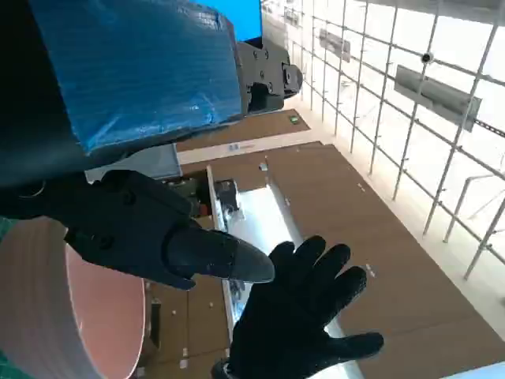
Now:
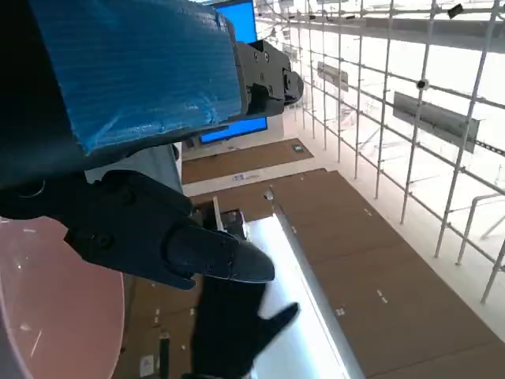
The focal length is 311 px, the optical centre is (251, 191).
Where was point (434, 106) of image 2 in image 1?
[436, 82]
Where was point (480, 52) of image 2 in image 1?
[490, 26]
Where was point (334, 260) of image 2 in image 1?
[326, 234]
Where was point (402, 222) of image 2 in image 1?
[394, 198]
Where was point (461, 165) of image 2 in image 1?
[459, 144]
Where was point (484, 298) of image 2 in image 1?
[467, 274]
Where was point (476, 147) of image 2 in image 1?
[476, 126]
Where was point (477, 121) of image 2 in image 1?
[479, 100]
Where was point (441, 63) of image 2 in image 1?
[449, 36]
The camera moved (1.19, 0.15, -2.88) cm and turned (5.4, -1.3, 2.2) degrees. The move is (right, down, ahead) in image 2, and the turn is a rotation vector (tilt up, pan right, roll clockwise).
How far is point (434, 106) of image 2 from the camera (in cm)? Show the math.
Match in image 1: (436, 82)
Lens distortion: small
Corrected for the turn = (436, 82) rotated by (-5.4, 1.3, -2.2) degrees = (436, 106)
Shift in x = 436 − 434 = 2 px, too small to triangulate
Estimated depth ≈ 292.1 cm
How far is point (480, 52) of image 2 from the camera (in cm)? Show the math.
Match in image 1: (490, 26)
Lens distortion: small
Corrected for the turn = (490, 26) rotated by (-5.4, 1.3, -2.2) degrees = (484, 51)
Shift in x = 484 − 480 = 4 px, too small to triangulate
Estimated depth ≈ 247.2 cm
